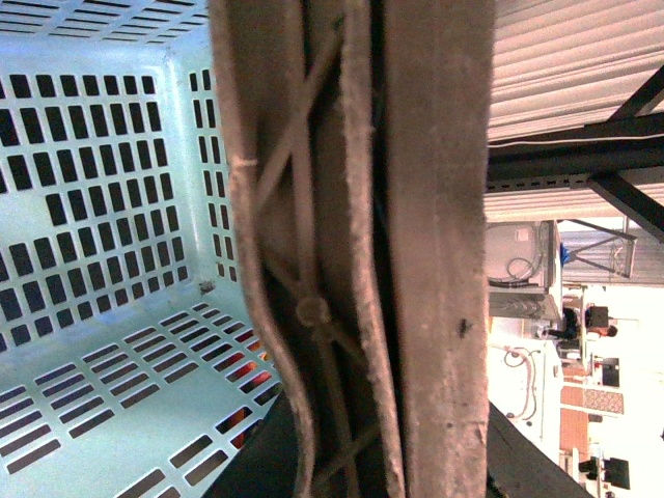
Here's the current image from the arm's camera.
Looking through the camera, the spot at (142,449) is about 236 millimetres away.
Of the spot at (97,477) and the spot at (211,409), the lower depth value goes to the spot at (97,477).
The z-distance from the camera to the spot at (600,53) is 591 millimetres.
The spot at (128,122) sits 295 millimetres from the camera.
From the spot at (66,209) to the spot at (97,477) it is 170 millimetres.
